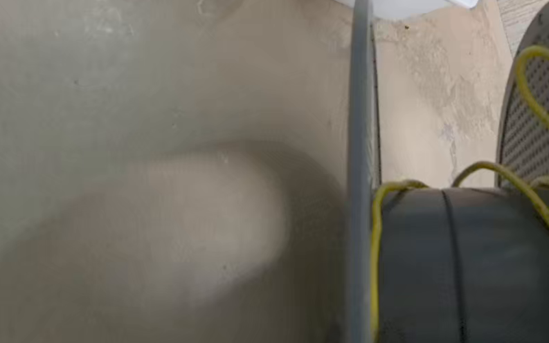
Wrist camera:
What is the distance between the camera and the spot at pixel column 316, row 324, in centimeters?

22.0 cm

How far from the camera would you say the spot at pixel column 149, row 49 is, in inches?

7.0 in

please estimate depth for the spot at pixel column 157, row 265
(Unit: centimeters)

17.1 cm

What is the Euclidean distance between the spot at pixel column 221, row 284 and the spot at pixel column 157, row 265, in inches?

1.1 in

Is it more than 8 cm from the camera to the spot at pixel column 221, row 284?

Yes

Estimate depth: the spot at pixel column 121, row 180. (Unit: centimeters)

16.6 cm

